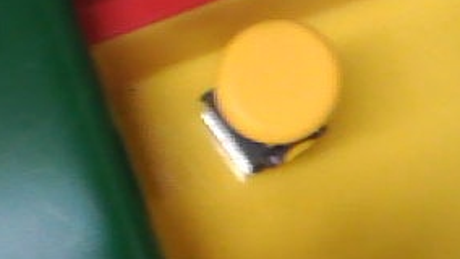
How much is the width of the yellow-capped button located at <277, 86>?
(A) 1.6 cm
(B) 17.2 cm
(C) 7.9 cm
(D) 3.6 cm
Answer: (D)
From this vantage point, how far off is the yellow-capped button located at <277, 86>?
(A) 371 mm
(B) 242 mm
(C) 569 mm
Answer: (B)
